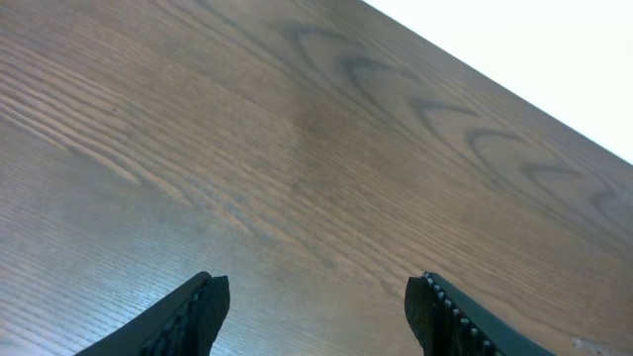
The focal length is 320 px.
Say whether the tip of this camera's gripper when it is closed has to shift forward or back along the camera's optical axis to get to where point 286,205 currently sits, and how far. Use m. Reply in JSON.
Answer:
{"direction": "forward", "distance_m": 0.288}

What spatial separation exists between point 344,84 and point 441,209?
0.212 m

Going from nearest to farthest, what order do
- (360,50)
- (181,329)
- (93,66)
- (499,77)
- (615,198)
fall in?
(181,329) → (93,66) → (360,50) → (499,77) → (615,198)

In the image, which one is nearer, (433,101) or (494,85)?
(433,101)

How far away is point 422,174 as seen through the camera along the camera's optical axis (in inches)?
17.08

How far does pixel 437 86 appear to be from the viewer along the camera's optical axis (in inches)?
18.11

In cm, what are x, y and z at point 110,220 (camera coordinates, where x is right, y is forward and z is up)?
(-22.0, 33.6, -4.3)

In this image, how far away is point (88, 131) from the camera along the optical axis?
0.342m

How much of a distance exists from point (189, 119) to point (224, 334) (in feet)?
0.800

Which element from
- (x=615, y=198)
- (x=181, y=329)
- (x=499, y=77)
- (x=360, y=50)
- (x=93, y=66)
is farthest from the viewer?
(x=615, y=198)

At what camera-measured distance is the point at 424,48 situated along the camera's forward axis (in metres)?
0.464

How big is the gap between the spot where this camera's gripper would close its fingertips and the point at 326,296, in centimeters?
30.3

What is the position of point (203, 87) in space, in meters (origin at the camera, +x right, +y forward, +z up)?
(-0.137, 0.379, 0.108)

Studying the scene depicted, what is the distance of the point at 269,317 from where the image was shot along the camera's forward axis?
361 mm

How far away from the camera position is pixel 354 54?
43.4cm

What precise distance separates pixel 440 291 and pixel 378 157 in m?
0.345

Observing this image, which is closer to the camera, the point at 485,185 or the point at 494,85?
the point at 485,185

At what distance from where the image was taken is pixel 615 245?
50.0 centimetres

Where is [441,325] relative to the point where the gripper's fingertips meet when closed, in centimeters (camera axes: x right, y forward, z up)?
(3.2, -1.3, -0.4)

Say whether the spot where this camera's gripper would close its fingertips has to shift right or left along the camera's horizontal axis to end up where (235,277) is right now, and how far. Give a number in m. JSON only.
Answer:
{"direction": "left", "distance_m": 0.092}

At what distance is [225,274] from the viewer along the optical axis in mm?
355

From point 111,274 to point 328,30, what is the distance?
389mm

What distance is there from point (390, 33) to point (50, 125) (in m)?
0.428

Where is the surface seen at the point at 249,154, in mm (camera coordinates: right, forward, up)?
(-82, 381, 29)

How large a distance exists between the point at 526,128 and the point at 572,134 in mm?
90

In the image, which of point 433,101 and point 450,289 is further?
point 433,101

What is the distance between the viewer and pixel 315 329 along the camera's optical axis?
1.216 ft
